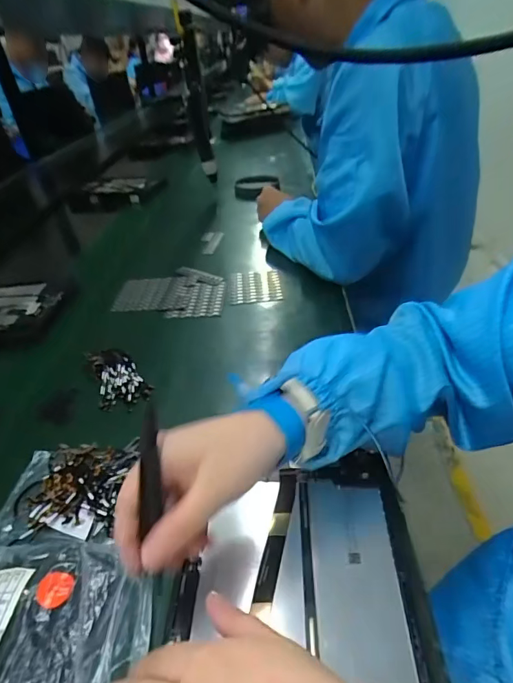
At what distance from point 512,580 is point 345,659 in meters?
0.208

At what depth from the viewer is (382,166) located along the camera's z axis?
0.529 meters

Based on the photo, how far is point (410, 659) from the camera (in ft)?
0.791

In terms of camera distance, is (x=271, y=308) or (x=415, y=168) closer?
(x=415, y=168)

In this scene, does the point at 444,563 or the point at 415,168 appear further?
the point at 444,563

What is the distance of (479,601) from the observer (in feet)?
1.238

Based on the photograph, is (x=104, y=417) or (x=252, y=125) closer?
(x=104, y=417)

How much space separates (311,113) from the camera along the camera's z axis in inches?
72.11

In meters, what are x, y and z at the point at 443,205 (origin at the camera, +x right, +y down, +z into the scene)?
(0.263, -0.191, 0.600)

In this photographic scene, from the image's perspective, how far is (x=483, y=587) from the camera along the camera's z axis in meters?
0.389

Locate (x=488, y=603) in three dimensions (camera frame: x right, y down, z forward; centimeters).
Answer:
(20.0, 22.7, 36.9)

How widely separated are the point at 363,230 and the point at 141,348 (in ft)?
1.061

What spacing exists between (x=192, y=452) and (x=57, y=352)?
391 millimetres

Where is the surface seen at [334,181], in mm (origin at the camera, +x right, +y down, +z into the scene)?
(100, -207, 551)

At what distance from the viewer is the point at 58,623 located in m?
0.286

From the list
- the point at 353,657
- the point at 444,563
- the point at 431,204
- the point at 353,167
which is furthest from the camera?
the point at 444,563

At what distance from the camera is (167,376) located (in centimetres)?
50.2

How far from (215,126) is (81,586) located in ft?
5.744

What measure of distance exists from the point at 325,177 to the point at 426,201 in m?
0.141

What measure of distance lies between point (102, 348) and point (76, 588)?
1.035 feet

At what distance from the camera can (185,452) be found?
0.248 meters

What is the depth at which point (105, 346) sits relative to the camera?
0.561 meters

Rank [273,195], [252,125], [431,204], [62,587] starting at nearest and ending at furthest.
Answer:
[62,587] < [431,204] < [273,195] < [252,125]
